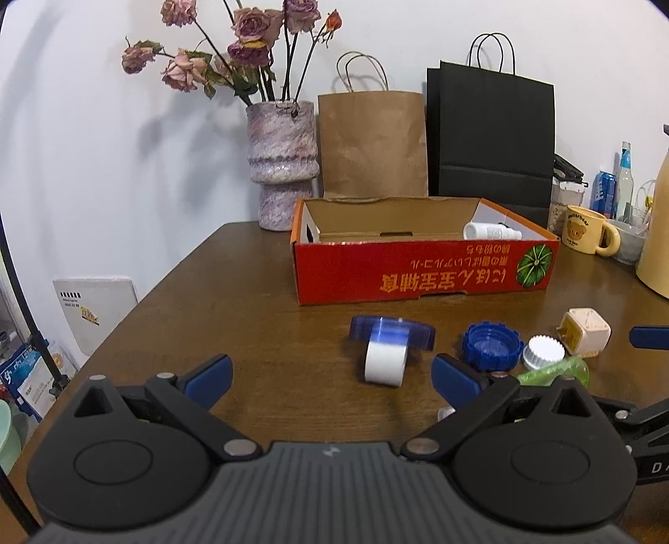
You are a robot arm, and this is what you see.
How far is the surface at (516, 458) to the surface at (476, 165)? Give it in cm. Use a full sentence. The 3D distance between the surface at (516, 458) and the surface at (476, 165) comes to 56 cm.
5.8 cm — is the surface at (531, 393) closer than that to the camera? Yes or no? No
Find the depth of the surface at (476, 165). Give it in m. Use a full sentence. Measured from the camera, the surface at (476, 165) is 0.50 m away.
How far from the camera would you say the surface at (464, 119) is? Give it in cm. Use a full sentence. From the lens, the surface at (464, 119) is about 47 cm away.
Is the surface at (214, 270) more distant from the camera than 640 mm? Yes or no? No
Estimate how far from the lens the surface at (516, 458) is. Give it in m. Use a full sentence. The z-distance from the camera to the surface at (516, 458) is 0.05 m.
